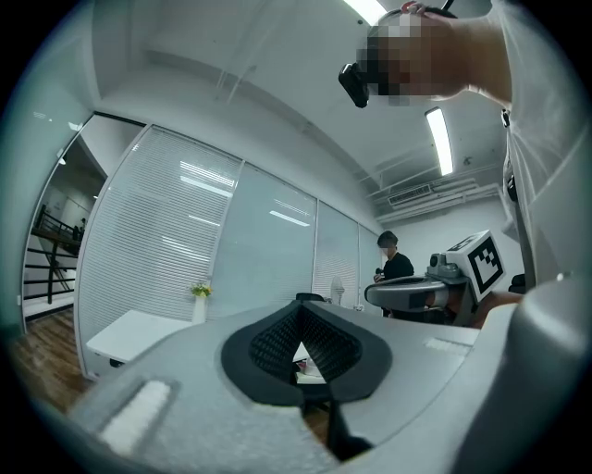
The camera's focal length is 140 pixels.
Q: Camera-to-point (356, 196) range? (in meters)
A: 2.68 m
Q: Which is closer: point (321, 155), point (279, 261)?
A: point (279, 261)
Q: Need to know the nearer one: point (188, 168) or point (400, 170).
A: point (188, 168)
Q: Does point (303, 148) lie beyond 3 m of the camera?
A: no
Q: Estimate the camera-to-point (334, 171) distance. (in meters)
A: 2.38 m
